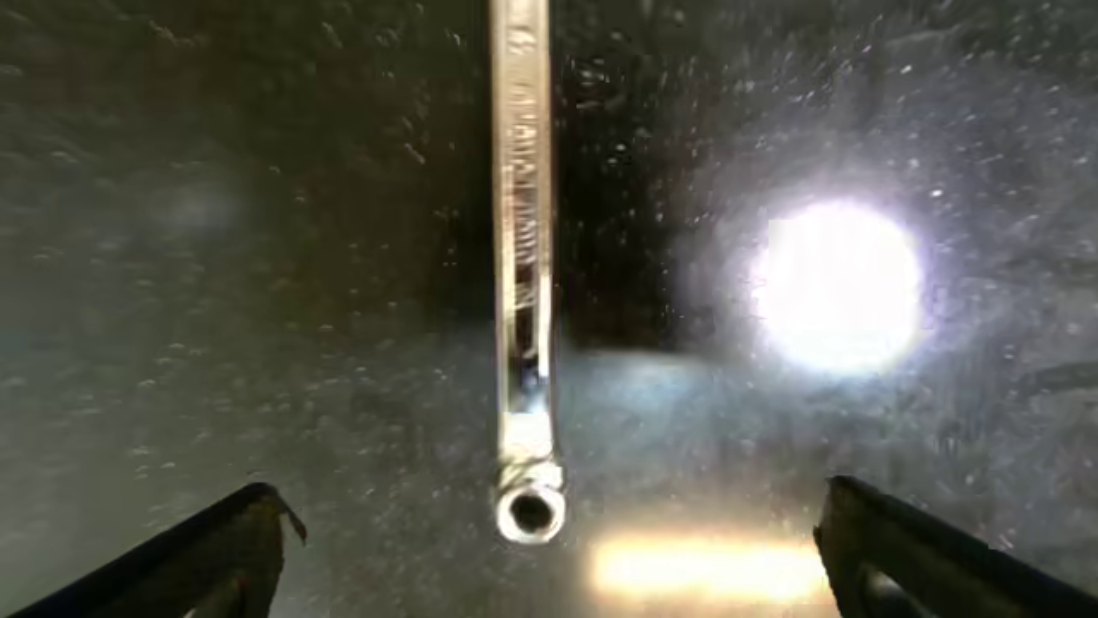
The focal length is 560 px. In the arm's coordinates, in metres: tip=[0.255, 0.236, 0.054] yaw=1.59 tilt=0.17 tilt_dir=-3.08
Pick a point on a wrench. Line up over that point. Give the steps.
Wrench: pixel (522, 241)
Going straight down, the gripper lands at: (551, 408)
Offset right in the picture ≈ -0.007 m
Offset up in the picture ≈ 0.041 m
Picture right, in the arm's axes = (cos(yaw), sin(yaw)) = (cos(1.59), sin(1.59)) = (-0.019, 1.000)
Picture up, in the arm's axes = (-sin(yaw), cos(yaw)) = (-1.000, -0.019)
Move = offset right × picture right + offset up × picture up = -0.007 × (-0.019, 1.000) + 0.041 × (-1.000, -0.019) = (-0.041, -0.008) m
Goal = tip + move = (0.255, 0.236) + (-0.041, -0.008) = (0.214, 0.228) m
Length of the move = √((-0.041)² + (-0.008)²) = 0.042 m
Lined up before moving (within 0.02 m)? 0.042 ≥ 0.02, so no
